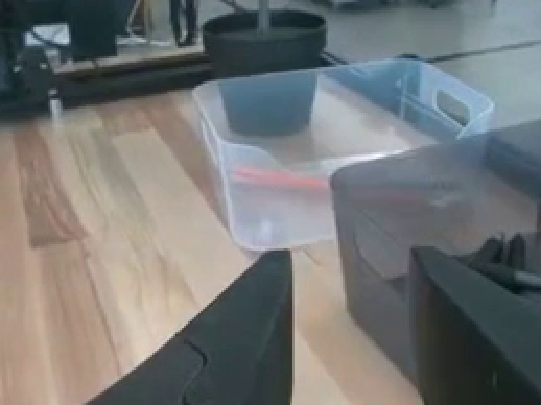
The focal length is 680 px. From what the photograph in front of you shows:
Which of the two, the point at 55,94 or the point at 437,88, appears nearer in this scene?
the point at 437,88

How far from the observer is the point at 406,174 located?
1.313 ft

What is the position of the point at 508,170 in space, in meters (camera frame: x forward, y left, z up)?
(0.438, -0.155, 0.021)

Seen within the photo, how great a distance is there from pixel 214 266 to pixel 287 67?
0.808 ft

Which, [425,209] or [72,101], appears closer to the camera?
[425,209]

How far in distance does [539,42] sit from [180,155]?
3736 millimetres

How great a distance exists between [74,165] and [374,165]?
1.042ft

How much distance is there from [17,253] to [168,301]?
0.127 m

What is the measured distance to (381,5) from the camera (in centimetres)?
471.5

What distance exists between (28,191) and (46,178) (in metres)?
0.027

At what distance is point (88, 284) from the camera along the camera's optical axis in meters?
0.437

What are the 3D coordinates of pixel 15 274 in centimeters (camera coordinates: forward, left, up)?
(45.1, 16.6, -4.6)

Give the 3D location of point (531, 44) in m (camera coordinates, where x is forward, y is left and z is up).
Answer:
(3.814, -1.503, 0.909)

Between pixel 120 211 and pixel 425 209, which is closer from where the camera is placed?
pixel 425 209

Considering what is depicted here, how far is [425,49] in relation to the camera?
3.759 metres

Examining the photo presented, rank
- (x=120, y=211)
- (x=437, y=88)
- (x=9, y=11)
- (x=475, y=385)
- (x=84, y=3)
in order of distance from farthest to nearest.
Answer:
1. (x=84, y=3)
2. (x=9, y=11)
3. (x=437, y=88)
4. (x=120, y=211)
5. (x=475, y=385)

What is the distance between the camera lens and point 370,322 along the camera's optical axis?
1.220 feet

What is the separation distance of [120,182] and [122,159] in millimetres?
46

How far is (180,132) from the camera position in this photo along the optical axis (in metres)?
0.664

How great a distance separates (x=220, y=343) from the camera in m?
0.073

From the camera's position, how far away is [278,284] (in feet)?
0.298

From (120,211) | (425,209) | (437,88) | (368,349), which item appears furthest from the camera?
(437,88)

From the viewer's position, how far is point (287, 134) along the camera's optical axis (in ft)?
2.105
